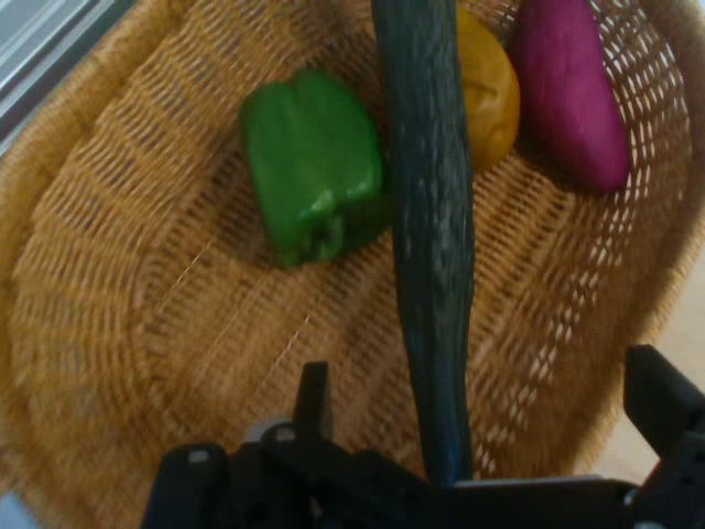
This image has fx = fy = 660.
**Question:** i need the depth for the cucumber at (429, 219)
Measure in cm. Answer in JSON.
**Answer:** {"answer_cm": 25.1}

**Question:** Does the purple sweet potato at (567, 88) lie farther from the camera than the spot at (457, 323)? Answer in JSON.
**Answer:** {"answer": true}

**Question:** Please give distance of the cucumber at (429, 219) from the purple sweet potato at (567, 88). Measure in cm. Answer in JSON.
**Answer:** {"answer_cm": 12.9}

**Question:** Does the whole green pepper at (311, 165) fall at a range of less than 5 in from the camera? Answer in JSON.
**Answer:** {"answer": false}

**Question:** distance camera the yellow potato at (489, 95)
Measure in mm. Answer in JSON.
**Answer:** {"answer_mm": 309}

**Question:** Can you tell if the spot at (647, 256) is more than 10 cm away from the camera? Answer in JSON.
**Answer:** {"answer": true}

